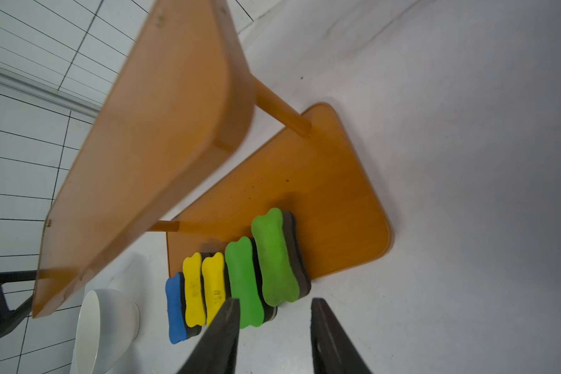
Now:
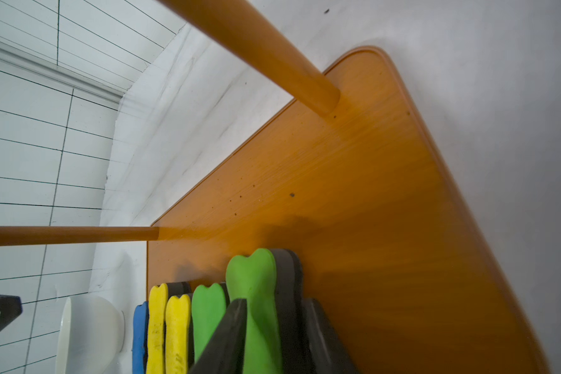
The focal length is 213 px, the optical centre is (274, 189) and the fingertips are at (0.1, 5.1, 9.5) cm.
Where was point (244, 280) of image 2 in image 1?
[264, 227]
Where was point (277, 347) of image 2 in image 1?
[285, 252]
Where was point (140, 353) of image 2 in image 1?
[176, 308]
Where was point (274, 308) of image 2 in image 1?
[283, 235]
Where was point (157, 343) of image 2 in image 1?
[195, 292]
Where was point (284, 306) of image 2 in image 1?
[288, 233]
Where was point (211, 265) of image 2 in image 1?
[232, 235]
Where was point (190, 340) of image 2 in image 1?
[226, 277]
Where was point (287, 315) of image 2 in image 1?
[289, 239]
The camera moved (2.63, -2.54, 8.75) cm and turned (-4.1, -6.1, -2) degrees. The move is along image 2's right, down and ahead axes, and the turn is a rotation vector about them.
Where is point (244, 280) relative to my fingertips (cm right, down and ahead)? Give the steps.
In image 1: (264, 227)
Lens distortion: small
With the camera's turn undone = (264, 227) rotated by (4.1, 6.1, 2) degrees = (286, 211)
Shift in y = 211 - 280 = -69 px
Pixels from centre = 211 - 189 = 22 px
Depth = (focal length * move down - pixels from centre * move ahead) / shift = (213 * (-2.54) - 22 * 8.75) / (-69) = (-541.02 - 192.5) / (-69) = -733.52 / (-69) = 10.6 cm
Right of the camera ≈ -1.5 cm
Down from the camera ≈ 4.2 cm
Offset = (right, down, depth) - fingertips = (-1.5, 4.2, 10.6) - (0.1, 5.1, 9.5) = (-1.6, -0.9, 1.1) cm
Between the fingers? maybe
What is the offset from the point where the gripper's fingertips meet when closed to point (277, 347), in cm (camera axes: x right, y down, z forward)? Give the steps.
In image 1: (285, 252)
Lens distortion: small
With the camera's turn undone = (285, 252) rotated by (4.1, 6.1, 2) degrees = (306, 237)
Shift in y = 237 - 347 = -110 px
Pixels from centre = 237 - 189 = 48 px
Depth = (focal length * move down - pixels from centre * move ahead) / shift = (213 * (-2.54) - 48 * 8.75) / (-110) = (-541.02 - 420) / (-110) = -961.02 / (-110) = 8.7 cm
Right of the camera ≈ 0.1 cm
Down from the camera ≈ 6.1 cm
Offset = (right, down, depth) - fingertips = (0.1, 6.1, 8.7) - (0.1, 5.1, 9.5) = (0.0, 1.0, -0.8) cm
Between the fingers? yes
